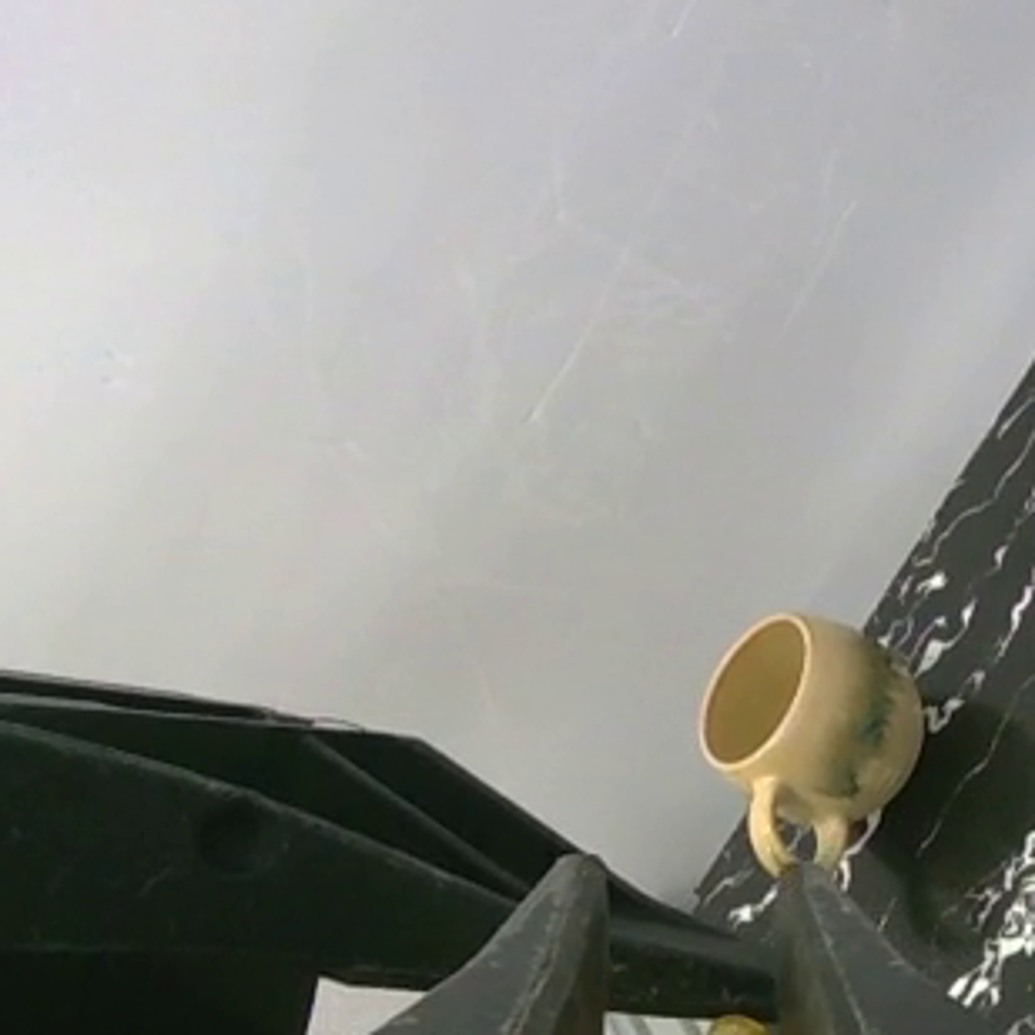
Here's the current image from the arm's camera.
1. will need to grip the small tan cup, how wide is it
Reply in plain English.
Side to side, the width of the small tan cup is about 4.5 inches.
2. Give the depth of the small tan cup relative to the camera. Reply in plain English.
The depth of the small tan cup is 24.2 inches.
